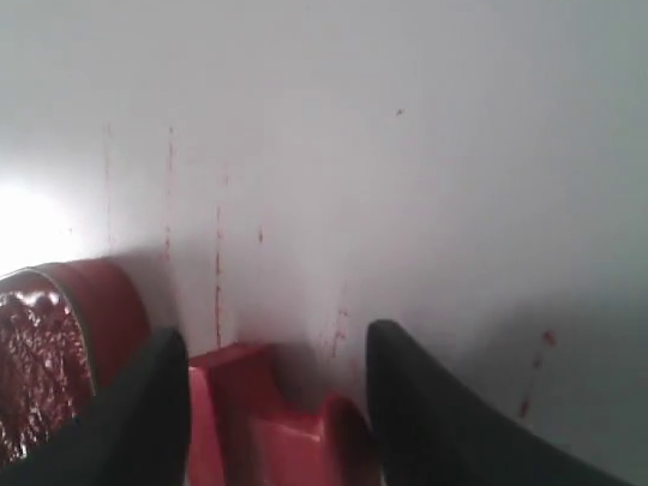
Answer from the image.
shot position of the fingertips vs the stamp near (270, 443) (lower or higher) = higher
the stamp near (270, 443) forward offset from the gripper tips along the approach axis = 0.6 centimeters
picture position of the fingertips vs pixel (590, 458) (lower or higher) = higher
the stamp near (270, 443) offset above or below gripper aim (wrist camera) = 1.8 centimeters down
